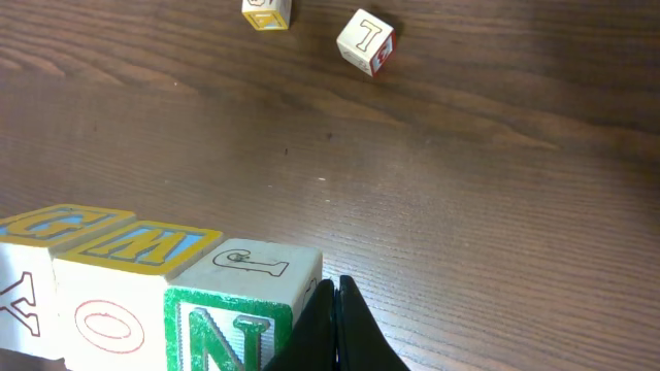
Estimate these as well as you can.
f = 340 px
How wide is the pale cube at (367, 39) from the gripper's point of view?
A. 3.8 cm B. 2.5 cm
A. 3.8 cm
